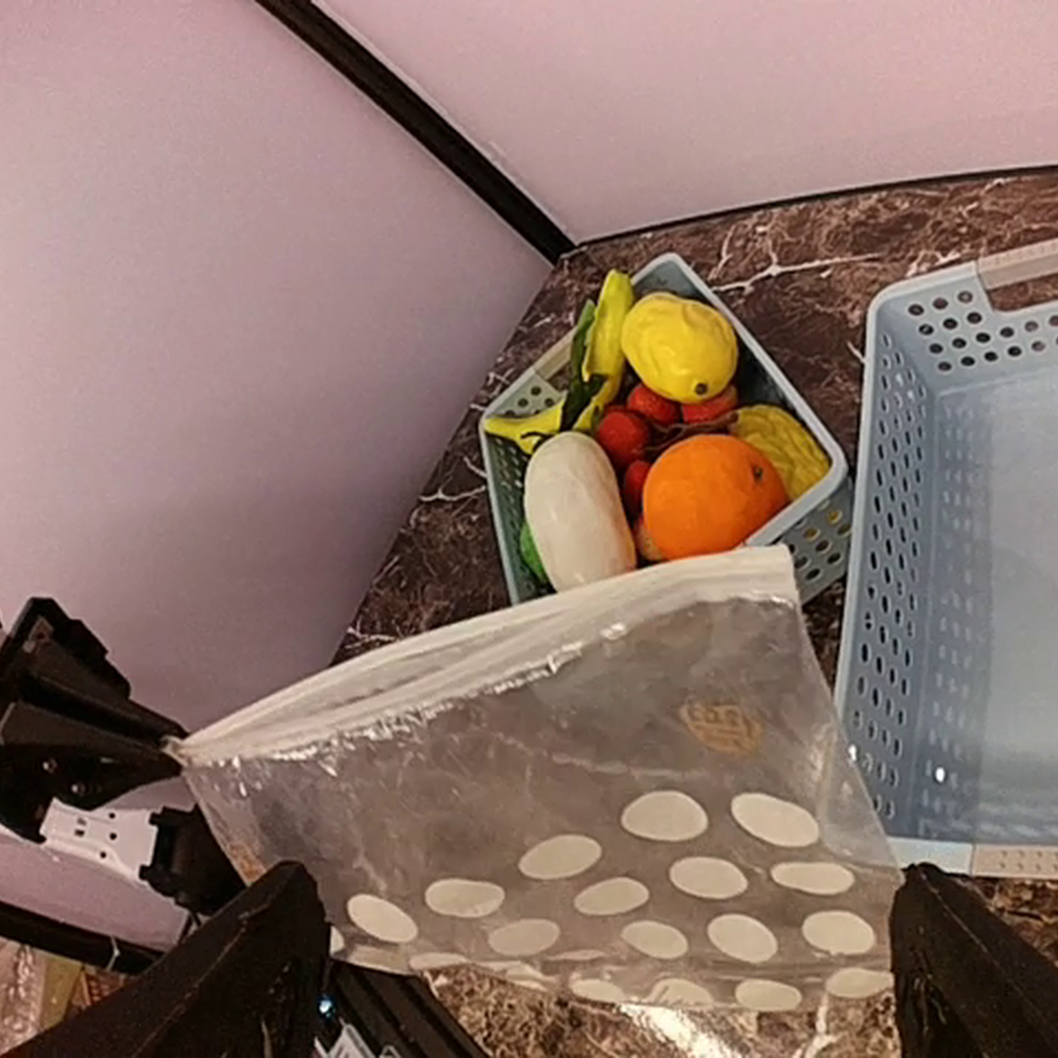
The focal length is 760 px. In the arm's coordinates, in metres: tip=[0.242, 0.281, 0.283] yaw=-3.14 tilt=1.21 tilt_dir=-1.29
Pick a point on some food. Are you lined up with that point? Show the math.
Food: pixel (717, 490)
Spot straight below the gripper: (986, 960)
Offset right in the image ≈ -0.061 m
Offset up in the image ≈ 0.229 m
Image right, in the arm's axes = (cos(yaw), sin(yaw)) = (cos(-3.14), sin(-3.14)) = (-1.000, -0.002)
Image up, in the arm's axes = (-sin(yaw), cos(yaw)) = (0.002, -1.000)
Move = offset right × image right + offset up × image up = -0.061 × (-1.000, -0.002) + 0.229 × (0.002, -1.000) = (0.061, -0.229) m
Goal = tip + move = (0.242, 0.281) + (0.061, -0.229) = (0.303, 0.052) m
Distance to move = √(0.061² + (-0.229)²) = 0.237 m
Lined up (within 0.02 m)? 0.237 ≥ 0.02, so no
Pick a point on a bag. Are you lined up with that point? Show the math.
Bag: pixel (589, 792)
Spot straight below the gripper: (986, 960)
Offset right in the image ≈ -0.070 m
Offset up in the image ≈ 0.055 m
Image right, in the arm's axes = (cos(yaw), sin(yaw)) = (cos(-3.14), sin(-3.14)) = (-1.000, -0.002)
Image up, in the arm's axes = (-sin(yaw), cos(yaw)) = (0.002, -1.000)
Move = offset right × image right + offset up × image up = -0.070 × (-1.000, -0.002) + 0.055 × (0.002, -1.000) = (0.070, -0.055) m
Goal = tip + move = (0.242, 0.281) + (0.070, -0.055) = (0.312, 0.226) m
Distance to move = √(0.070² + (-0.055)²) = 0.089 m
Lined up (within 0.02 m)? 0.089 ≥ 0.02, so no
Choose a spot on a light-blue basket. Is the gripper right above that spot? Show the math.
Light-blue basket: pixel (814, 523)
Spot straight below the gripper: (986, 960)
Offset right in the image ≈ -0.028 m
Offset up in the image ≈ 0.215 m
Image right, in the arm's axes = (cos(yaw), sin(yaw)) = (cos(-3.14), sin(-3.14)) = (-1.000, -0.002)
Image up, in the arm's axes = (-sin(yaw), cos(yaw)) = (0.002, -1.000)
Move = offset right × image right + offset up × image up = -0.028 × (-1.000, -0.002) + 0.215 × (0.002, -1.000) = (0.028, -0.215) m
Goal = tip + move = (0.242, 0.281) + (0.028, -0.215) = (0.270, 0.066) m
Distance to move = √(0.028² + (-0.215)²) = 0.217 m
Lined up (within 0.02 m)? 0.217 ≥ 0.02, so no
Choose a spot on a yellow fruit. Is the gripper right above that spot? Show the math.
Yellow fruit: pixel (682, 342)
Spot straight below the gripper: (986, 960)
Offset right in the image ≈ -0.063 m
Offset up in the image ≈ 0.335 m
Image right, in the arm's axes = (cos(yaw), sin(yaw)) = (cos(-3.14), sin(-3.14)) = (-1.000, -0.002)
Image up, in the arm's axes = (-sin(yaw), cos(yaw)) = (0.002, -1.000)
Move = offset right × image right + offset up × image up = -0.063 × (-1.000, -0.002) + 0.335 × (0.002, -1.000) = (0.064, -0.335) m
Goal = tip + move = (0.242, 0.281) + (0.064, -0.335) = (0.306, -0.054) m
Distance to move = √(0.064² + (-0.335)²) = 0.341 m
Lined up (within 0.02 m)? 0.341 ≥ 0.02, so no
